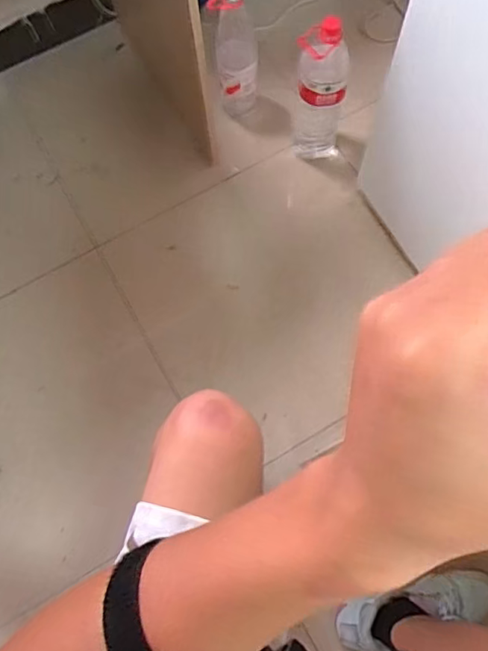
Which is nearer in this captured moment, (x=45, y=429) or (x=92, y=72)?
(x=45, y=429)

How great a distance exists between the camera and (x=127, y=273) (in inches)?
45.04

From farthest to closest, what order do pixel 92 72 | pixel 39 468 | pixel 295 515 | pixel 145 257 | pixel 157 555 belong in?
pixel 92 72 → pixel 145 257 → pixel 39 468 → pixel 157 555 → pixel 295 515

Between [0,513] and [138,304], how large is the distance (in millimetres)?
488

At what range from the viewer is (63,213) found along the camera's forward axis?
3.975ft

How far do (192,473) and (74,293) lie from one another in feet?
2.41

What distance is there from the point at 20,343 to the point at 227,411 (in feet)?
2.34

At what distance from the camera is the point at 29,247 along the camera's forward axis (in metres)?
1.17

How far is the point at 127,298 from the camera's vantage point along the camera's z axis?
113.0 cm

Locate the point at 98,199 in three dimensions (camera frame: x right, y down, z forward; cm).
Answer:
(-34.5, -29.9, 123.1)

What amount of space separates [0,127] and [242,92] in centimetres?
60.1

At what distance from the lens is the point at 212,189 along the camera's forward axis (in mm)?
1212

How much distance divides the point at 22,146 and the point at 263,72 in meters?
0.62

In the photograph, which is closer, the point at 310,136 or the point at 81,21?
the point at 310,136

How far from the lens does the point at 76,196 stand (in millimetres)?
1233

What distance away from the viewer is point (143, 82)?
1308mm

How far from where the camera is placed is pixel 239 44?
3.645 ft

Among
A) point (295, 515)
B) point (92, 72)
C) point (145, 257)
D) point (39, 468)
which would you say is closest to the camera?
point (295, 515)

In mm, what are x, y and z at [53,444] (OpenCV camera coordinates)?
(-378, 236, 1027)

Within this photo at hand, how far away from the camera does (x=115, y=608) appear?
0.23 meters

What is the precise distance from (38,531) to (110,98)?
1.03m

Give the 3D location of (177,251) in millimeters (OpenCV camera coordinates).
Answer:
(-152, -167, 1179)

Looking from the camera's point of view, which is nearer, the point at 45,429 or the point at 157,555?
the point at 157,555
